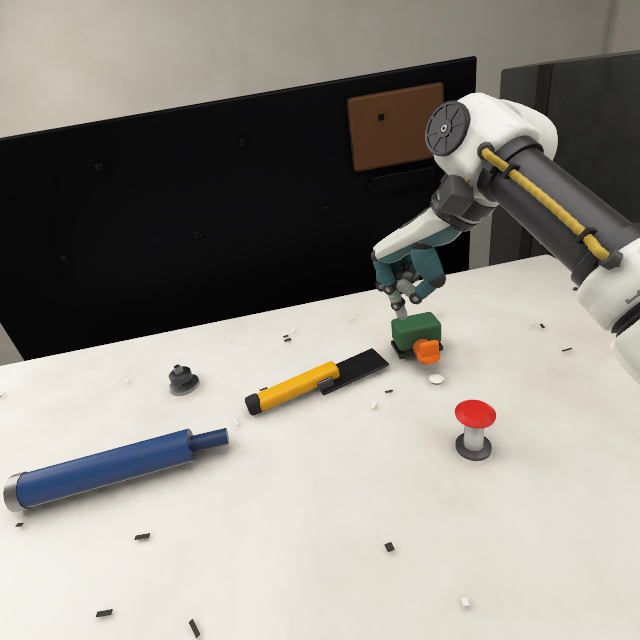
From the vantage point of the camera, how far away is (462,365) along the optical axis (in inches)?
31.07

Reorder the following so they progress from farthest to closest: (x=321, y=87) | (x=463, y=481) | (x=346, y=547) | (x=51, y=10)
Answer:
(x=51, y=10) > (x=321, y=87) > (x=463, y=481) > (x=346, y=547)

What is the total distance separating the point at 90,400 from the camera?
2.868 feet

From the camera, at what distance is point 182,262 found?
129.6 cm

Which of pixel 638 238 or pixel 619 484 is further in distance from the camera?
pixel 619 484

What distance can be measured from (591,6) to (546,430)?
7.891ft

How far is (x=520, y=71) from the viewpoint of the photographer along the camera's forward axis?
1233 mm

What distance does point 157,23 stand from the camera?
176.6cm

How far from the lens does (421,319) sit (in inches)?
32.12

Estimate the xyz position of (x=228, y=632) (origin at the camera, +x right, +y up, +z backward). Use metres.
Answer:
(-0.103, -0.351, -0.452)

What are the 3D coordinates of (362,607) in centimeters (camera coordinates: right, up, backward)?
(4.8, -32.4, -45.3)

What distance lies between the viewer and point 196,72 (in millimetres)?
1872

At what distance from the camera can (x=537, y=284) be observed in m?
1.017

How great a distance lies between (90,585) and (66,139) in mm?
1079

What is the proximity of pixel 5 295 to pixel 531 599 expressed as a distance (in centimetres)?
151.8

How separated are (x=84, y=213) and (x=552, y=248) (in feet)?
4.144

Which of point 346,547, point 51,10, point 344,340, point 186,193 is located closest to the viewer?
point 346,547

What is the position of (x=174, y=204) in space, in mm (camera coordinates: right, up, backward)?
(-437, 347, -1208)

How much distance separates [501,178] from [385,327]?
643 millimetres

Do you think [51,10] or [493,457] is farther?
[51,10]

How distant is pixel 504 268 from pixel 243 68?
156.2 centimetres

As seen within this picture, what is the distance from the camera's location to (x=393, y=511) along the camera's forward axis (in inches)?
21.55

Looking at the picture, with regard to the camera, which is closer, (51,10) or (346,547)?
(346,547)
